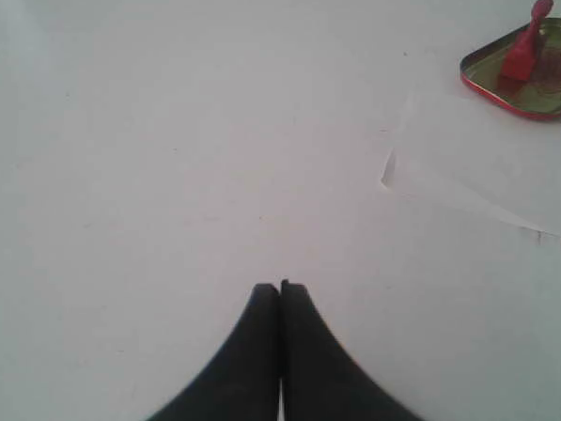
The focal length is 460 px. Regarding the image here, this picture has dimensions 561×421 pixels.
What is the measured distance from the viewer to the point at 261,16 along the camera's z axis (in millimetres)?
429

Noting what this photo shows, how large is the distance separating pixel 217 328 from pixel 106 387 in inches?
2.17

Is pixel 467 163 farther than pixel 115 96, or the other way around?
pixel 115 96

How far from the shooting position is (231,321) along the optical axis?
0.232 meters

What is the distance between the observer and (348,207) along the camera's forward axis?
27.8cm

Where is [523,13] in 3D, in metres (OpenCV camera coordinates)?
(0.219, -0.178, 0.419)

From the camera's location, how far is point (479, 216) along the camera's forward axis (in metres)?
0.274

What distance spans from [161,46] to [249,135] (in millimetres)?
144

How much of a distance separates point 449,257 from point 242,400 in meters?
0.210

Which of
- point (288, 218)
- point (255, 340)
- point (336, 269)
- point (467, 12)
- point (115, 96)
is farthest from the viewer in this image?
point (467, 12)

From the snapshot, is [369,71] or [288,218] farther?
[369,71]

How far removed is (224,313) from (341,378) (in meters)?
0.165

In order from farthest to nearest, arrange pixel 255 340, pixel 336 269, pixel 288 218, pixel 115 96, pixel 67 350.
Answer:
pixel 115 96 > pixel 288 218 > pixel 336 269 > pixel 67 350 > pixel 255 340

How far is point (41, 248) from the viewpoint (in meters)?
0.262

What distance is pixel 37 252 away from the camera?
0.854 feet

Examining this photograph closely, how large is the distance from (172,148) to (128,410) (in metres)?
0.168

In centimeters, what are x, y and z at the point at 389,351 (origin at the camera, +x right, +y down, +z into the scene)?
(5.1, 6.6, 22.2)

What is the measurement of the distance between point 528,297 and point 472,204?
6.2 centimetres

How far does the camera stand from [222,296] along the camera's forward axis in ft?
0.792

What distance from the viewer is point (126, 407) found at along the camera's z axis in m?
0.207

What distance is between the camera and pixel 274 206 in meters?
0.280

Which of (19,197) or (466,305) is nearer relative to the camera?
(466,305)

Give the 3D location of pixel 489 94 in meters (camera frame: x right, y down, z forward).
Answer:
(0.149, -0.083, 0.334)
